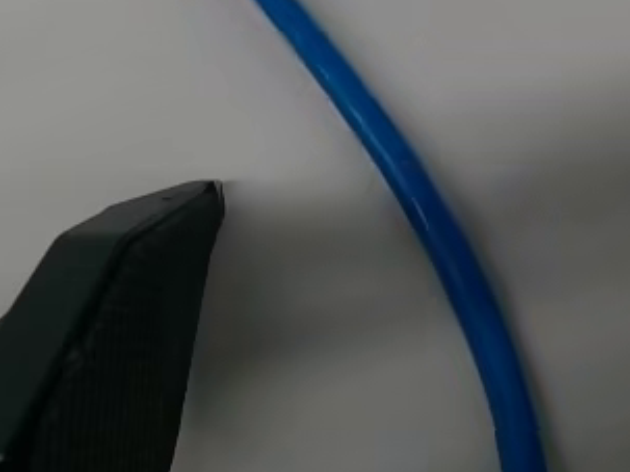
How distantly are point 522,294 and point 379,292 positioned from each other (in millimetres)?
17

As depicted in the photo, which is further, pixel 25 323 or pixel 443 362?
pixel 443 362

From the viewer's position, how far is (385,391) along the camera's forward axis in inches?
3.87

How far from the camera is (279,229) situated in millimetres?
103

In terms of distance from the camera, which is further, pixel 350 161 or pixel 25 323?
pixel 350 161

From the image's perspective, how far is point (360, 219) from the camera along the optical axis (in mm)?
101

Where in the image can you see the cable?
[371, 138]

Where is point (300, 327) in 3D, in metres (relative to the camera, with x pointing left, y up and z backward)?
(0.001, -0.011, -0.101)

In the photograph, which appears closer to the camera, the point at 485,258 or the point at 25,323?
the point at 25,323

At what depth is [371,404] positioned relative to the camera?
9.8 centimetres

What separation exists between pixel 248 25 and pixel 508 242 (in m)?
0.043

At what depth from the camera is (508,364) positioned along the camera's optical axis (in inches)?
3.60

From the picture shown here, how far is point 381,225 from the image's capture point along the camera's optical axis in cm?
10.1

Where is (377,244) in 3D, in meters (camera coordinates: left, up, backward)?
(-0.008, -0.001, -0.101)

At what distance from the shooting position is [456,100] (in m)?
0.100

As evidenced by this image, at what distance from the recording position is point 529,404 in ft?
0.301

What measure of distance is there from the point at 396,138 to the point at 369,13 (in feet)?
0.060

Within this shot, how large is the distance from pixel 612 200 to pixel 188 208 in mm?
50
